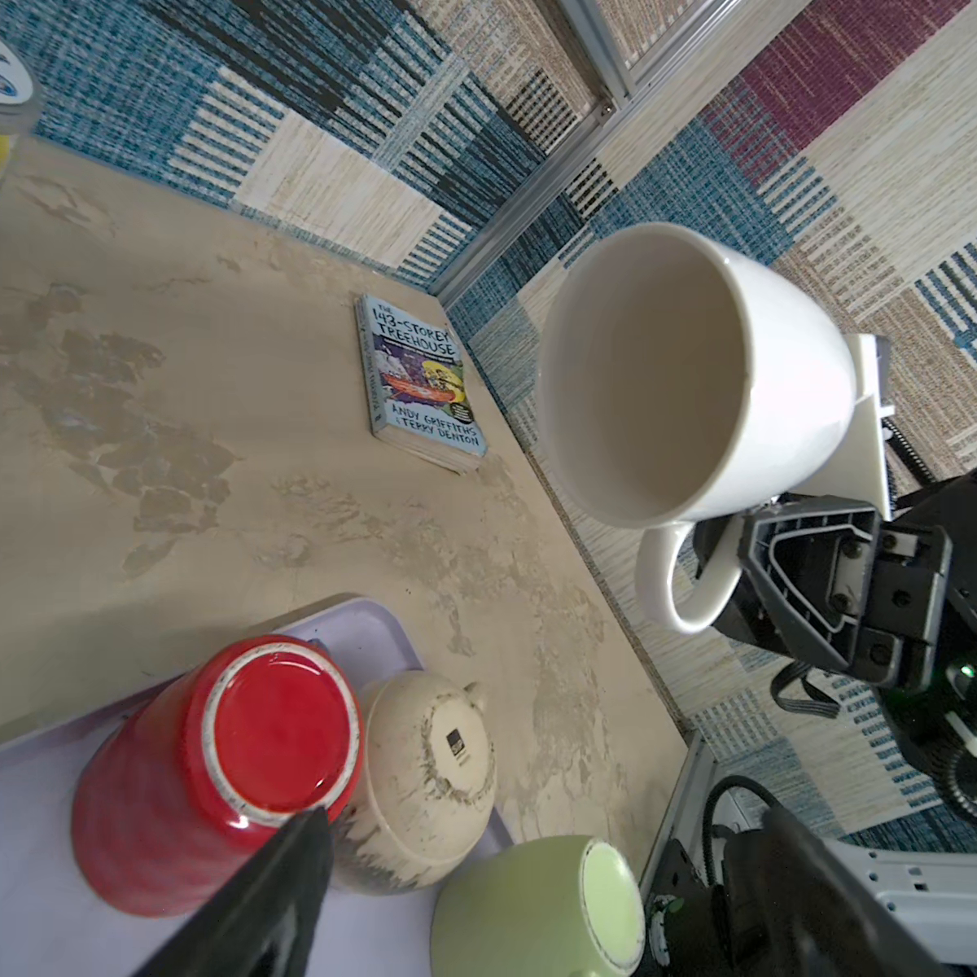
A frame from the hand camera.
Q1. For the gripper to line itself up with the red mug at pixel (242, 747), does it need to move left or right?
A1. Left

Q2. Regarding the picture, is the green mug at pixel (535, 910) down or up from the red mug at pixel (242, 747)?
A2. Down

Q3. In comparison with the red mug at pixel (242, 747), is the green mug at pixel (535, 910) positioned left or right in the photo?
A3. Right

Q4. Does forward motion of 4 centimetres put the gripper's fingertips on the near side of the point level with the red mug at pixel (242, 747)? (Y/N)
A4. Y

